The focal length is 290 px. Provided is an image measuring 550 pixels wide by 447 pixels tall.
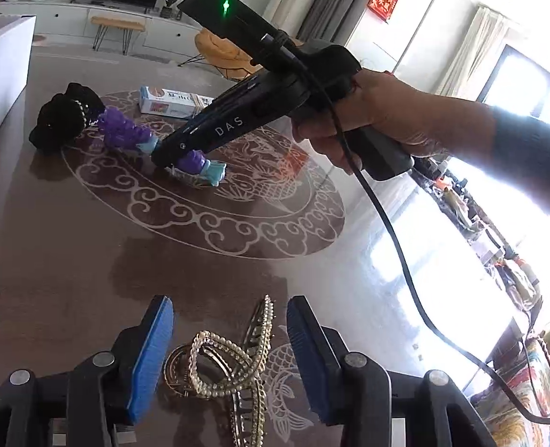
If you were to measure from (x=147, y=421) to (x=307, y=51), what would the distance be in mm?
236

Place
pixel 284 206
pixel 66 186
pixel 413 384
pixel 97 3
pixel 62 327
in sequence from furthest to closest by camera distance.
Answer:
pixel 97 3, pixel 284 206, pixel 66 186, pixel 62 327, pixel 413 384

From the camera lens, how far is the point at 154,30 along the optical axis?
2099mm

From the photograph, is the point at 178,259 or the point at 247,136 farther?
the point at 247,136

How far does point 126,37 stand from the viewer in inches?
77.83

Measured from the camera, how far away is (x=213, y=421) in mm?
128

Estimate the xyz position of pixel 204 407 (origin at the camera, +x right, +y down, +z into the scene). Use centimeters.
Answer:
(-3.4, 9.8, 13.2)

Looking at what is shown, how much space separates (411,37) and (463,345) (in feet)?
10.329

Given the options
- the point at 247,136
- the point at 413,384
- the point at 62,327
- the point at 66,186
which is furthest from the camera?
the point at 247,136

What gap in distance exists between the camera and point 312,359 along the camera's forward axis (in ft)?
0.277

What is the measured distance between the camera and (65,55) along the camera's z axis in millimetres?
376

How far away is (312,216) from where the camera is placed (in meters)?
0.334

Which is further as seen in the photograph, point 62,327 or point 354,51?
point 354,51

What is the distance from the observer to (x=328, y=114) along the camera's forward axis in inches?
7.97

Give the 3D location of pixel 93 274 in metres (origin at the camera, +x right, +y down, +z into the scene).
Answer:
(-0.109, 0.031, 0.153)

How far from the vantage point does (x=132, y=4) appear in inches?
75.83

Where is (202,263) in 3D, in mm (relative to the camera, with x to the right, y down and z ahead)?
(-51, 29, 205)

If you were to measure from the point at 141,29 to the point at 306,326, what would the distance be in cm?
264.6

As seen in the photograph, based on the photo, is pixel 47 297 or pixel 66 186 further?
pixel 66 186

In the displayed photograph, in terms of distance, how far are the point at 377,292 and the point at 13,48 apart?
0.451 m

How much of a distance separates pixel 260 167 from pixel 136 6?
2803mm

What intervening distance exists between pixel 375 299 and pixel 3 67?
1.400 feet

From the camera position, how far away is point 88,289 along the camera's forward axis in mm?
144
